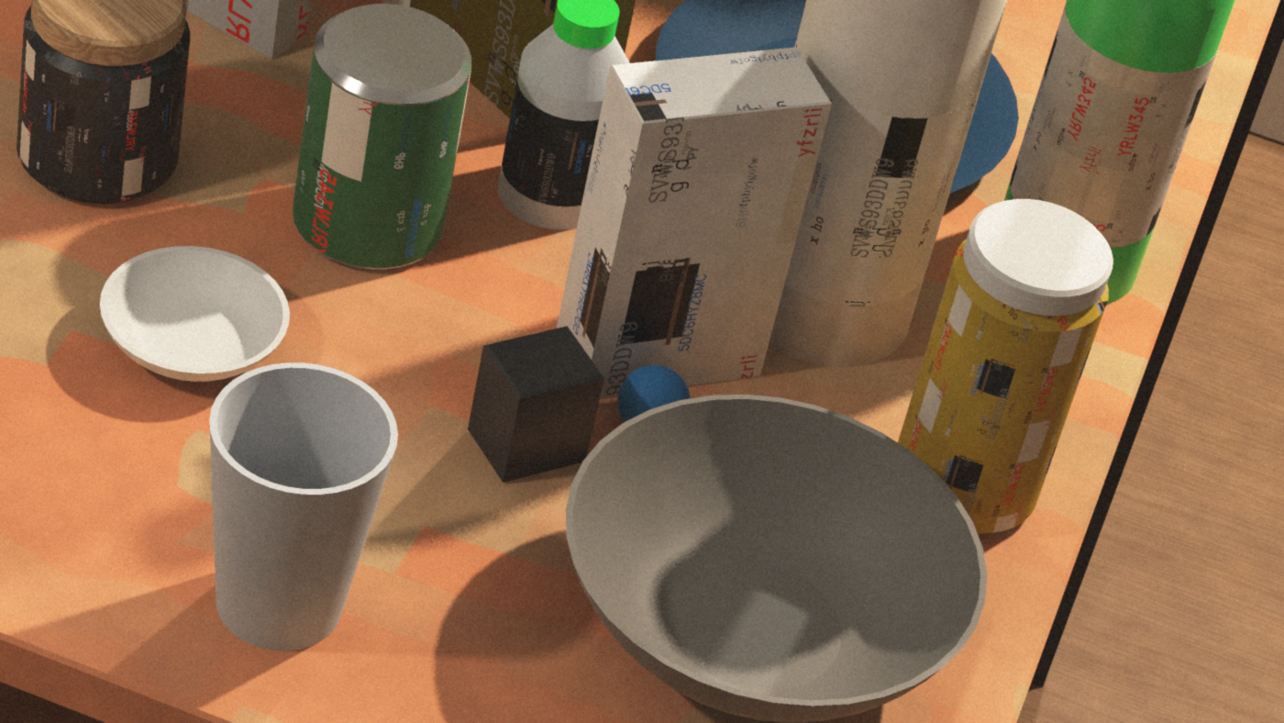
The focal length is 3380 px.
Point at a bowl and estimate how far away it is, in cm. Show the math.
Position in the image: (194, 312)
Endpoints: (101, 313), (289, 313)
Size in pixels = 289 − 101 = 188 px
Physical size ≈ 8.6 cm
Depth = focal length × physical size ÷ size in pixels = 3380 × 8.6 ÷ 188 = 154.6 cm
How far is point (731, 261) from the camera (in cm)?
155.2
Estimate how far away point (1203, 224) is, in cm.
212.7
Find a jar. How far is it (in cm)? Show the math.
Position in the image: (1008, 356)
Endpoints: (955, 494), (1056, 204)
Size in pixels = √((1056 − 955)² + (494 − 204)²) = 307 px
Physical size ≈ 14.1 cm
Depth = focal length × physical size ÷ size in pixels = 3380 × 14.1 ÷ 307 = 155.2 cm
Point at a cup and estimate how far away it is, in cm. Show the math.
Position in the image: (282, 529)
Endpoints: (301, 364), (311, 645)
Size in pixels = √((311 − 301)² + (645 − 364)²) = 281 px
Physical size ≈ 12.2 cm
Depth = focal length × physical size ÷ size in pixels = 3380 × 12.2 ÷ 281 = 146.7 cm
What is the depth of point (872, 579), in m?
1.511
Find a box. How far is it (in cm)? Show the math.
Position in the image: (692, 213)
Endpoints: (583, 198), (794, 242)
Size in pixels = √((794 − 583)² + (242 − 198)²) = 216 px
Physical size ≈ 10.0 cm
Depth = focal length × physical size ÷ size in pixels = 3380 × 10.0 ÷ 216 = 156.5 cm
